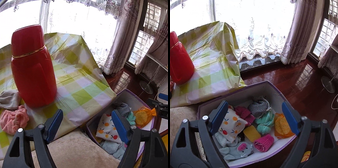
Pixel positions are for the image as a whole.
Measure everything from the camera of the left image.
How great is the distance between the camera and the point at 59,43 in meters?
0.455

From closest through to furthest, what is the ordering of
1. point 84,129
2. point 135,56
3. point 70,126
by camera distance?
point 70,126 → point 84,129 → point 135,56

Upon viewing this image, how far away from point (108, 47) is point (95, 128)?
1.239m

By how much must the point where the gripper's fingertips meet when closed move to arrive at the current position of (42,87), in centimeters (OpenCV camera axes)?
(-9.3, -3.7, 2.6)

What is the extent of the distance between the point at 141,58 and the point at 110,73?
1.048m

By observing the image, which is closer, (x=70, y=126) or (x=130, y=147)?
(x=130, y=147)

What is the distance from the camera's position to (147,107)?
1.043 feet

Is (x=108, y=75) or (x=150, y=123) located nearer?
(x=150, y=123)

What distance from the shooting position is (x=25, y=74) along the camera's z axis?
0.142 m

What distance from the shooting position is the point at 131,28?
820 mm

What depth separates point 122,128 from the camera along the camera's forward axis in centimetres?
7.0

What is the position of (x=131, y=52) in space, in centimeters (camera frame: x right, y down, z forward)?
(124.6, -87.2, 172.2)

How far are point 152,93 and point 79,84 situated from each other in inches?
74.11

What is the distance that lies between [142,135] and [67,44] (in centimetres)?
47.8

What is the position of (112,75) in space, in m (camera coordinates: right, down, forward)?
(0.605, -0.177, 1.585)

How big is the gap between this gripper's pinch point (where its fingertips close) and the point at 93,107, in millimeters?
134

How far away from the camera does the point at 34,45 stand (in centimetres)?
13.5

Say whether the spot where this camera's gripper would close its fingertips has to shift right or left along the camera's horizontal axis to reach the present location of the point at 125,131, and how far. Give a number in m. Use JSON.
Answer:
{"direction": "right", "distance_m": 0.037}

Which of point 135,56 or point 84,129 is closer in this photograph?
point 84,129

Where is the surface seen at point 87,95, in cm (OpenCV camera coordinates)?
(1.2, 4.3, 28.8)

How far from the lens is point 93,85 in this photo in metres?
0.332

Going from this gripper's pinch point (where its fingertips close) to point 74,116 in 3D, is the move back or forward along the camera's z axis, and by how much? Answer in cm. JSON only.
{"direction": "forward", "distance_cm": 9.4}

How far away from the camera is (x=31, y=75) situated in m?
0.149

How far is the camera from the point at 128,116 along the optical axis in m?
0.343

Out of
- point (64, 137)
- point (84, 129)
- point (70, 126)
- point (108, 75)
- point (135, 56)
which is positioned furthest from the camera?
point (135, 56)

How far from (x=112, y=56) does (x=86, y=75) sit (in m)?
0.965

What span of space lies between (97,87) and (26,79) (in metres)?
0.259
